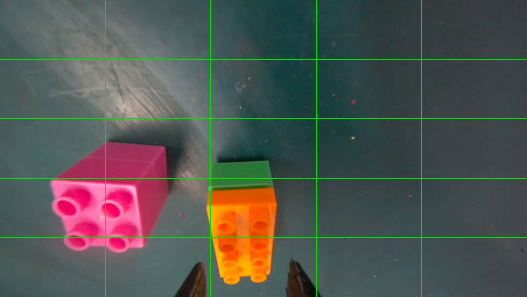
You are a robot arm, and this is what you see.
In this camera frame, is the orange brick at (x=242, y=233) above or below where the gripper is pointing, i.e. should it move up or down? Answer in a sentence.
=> Nudge it up.
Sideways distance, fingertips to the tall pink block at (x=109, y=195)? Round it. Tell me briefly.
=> Approximately 5 centimetres left.
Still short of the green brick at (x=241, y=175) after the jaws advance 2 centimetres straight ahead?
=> yes
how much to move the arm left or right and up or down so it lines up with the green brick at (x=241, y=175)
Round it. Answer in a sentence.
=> I'd say 0 centimetres right and 3 centimetres up.
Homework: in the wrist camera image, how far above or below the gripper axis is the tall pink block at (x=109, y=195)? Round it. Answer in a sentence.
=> I'd say 4 centimetres up.
